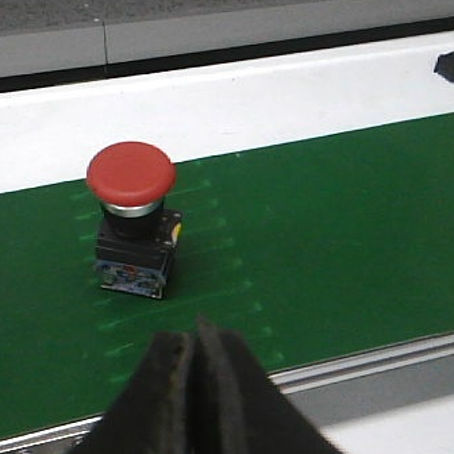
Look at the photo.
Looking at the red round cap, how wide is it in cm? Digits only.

4

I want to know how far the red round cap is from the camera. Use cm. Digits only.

28

